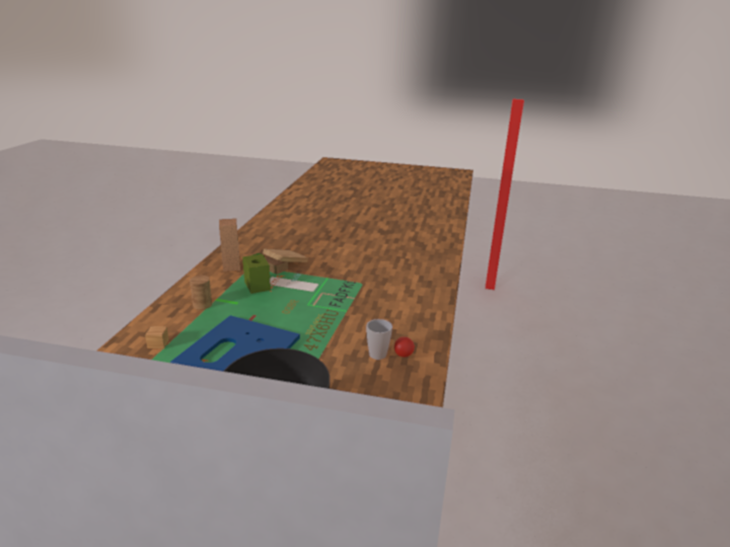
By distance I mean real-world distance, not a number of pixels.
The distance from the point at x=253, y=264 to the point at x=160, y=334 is 28 centimetres.
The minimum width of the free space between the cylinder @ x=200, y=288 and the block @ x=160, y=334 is 12 centimetres.
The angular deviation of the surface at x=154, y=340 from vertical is 1 deg.
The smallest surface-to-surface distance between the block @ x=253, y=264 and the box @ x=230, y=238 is 7 centimetres.
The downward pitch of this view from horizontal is 26 deg.
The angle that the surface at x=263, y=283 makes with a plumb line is 0 deg.
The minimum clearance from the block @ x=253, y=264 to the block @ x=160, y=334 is 23 centimetres.
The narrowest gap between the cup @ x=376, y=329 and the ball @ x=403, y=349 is 1 centimetre.
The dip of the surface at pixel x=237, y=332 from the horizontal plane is 0 deg.
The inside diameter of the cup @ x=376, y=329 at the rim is 5 centimetres.
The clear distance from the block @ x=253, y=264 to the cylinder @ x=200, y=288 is 9 centimetres.
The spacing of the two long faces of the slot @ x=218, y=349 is 4 centimetres.
